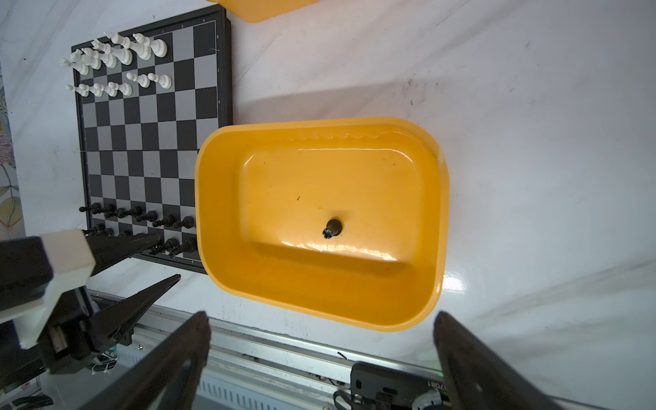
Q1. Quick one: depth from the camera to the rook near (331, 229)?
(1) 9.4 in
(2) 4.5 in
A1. (1)

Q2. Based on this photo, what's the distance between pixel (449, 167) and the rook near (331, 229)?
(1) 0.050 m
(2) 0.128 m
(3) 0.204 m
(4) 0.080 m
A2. (2)

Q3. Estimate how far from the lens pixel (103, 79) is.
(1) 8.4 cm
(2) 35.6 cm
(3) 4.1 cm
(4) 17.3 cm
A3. (2)

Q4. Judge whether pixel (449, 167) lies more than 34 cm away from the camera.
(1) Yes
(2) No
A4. (2)

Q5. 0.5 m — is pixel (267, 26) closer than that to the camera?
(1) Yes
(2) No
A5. (1)

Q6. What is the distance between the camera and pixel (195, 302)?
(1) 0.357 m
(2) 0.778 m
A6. (1)

